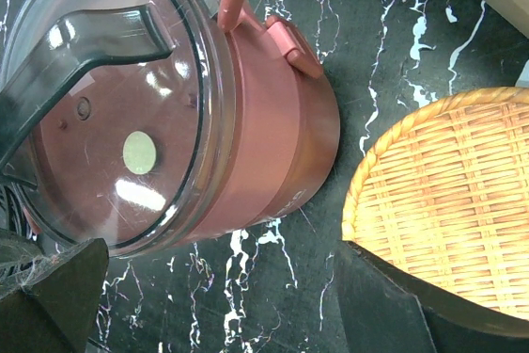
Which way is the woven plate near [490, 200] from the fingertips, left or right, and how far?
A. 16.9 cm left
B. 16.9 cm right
B

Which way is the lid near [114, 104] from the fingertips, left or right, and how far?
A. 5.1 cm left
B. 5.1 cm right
A

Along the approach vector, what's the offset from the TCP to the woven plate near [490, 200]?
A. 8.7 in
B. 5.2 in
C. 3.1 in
C

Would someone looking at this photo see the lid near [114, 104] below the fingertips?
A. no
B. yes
A

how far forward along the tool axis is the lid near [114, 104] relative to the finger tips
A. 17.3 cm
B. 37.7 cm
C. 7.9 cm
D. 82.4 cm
C

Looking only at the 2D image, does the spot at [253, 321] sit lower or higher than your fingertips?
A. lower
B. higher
A

